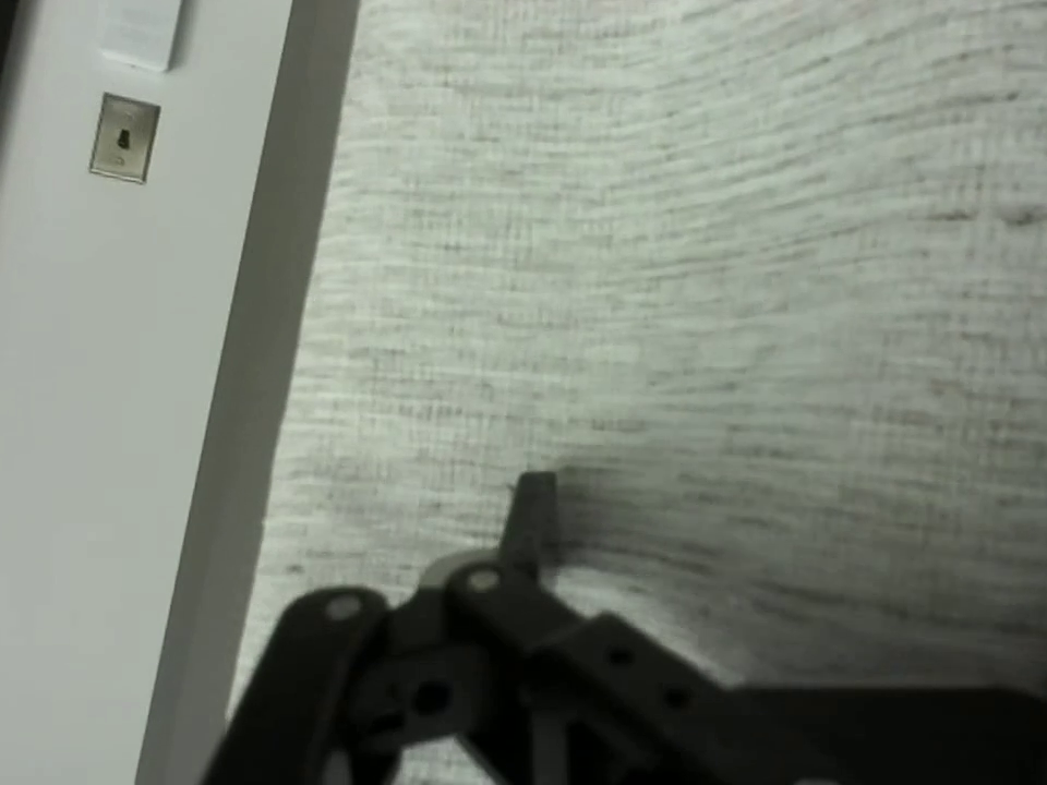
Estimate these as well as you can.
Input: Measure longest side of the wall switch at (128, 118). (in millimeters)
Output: 113 mm.
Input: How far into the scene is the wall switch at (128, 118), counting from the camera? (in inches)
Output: 43.8 in.
